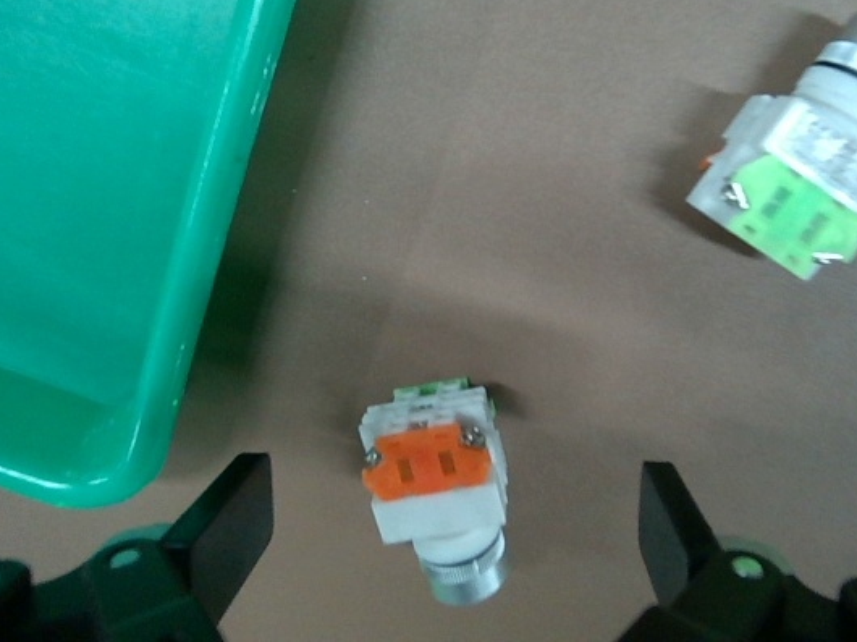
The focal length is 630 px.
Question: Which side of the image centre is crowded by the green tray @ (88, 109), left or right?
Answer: left

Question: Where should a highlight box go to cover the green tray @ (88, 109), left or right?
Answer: left

